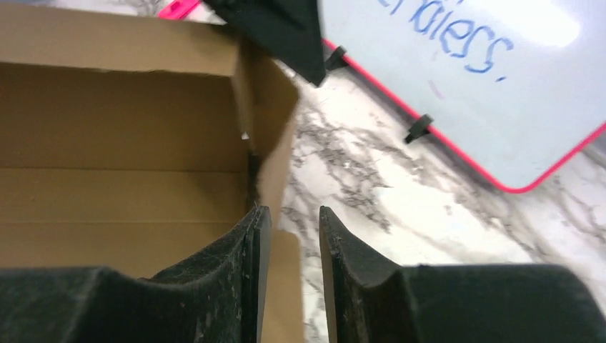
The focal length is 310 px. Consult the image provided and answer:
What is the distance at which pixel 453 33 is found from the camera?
1.196ft

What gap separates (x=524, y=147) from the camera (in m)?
0.336

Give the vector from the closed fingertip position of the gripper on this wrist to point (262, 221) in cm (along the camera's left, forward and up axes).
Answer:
(1.1, -2.6, 0.0)

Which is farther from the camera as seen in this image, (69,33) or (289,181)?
(289,181)

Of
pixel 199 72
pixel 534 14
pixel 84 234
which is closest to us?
pixel 199 72

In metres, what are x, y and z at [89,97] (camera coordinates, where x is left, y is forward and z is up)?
(0.165, 0.236, 0.058)

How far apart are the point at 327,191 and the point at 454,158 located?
0.589 feet

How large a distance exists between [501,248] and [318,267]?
0.689 ft

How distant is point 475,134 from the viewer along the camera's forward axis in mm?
359

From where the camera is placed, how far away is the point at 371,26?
0.411m

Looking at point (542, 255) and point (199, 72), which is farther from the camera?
point (542, 255)

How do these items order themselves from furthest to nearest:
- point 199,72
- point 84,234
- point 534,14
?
1. point 534,14
2. point 84,234
3. point 199,72

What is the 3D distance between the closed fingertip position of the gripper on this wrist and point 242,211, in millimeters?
182

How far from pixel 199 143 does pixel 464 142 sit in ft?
0.973

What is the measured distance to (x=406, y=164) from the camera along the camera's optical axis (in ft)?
1.255

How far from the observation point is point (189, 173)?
333 millimetres

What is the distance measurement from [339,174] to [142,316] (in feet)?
1.071

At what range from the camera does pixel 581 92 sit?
31.2cm

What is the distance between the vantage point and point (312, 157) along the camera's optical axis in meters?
0.368

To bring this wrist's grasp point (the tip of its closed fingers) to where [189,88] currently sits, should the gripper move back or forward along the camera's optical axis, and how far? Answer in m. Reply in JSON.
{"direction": "forward", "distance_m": 0.085}

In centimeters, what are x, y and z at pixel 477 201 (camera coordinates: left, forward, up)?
(-20.7, 37.0, -3.3)

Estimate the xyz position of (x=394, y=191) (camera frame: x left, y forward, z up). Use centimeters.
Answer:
(-10.4, 36.0, -2.1)

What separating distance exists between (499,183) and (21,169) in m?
0.508

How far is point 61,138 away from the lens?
0.901ft

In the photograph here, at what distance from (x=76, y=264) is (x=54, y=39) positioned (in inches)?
8.08

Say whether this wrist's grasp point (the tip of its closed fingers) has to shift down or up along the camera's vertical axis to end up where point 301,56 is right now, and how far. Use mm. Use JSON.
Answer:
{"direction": "up", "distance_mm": 89}
